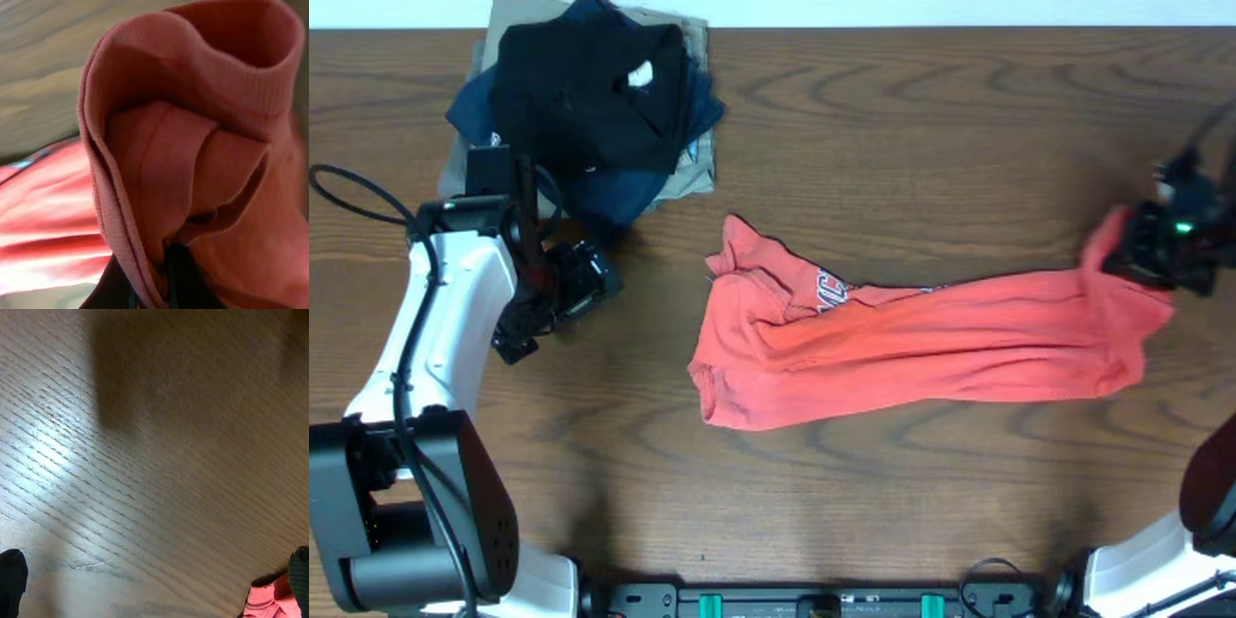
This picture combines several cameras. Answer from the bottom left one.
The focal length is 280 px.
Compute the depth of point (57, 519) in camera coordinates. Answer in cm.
around 17.6 centimeters

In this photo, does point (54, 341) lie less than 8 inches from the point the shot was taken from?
yes

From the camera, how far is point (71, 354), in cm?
around 13.8 centimeters

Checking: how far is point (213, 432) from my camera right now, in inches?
around 6.3 inches

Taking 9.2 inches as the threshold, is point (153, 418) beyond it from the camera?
no

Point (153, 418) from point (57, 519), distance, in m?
around 0.088 meters

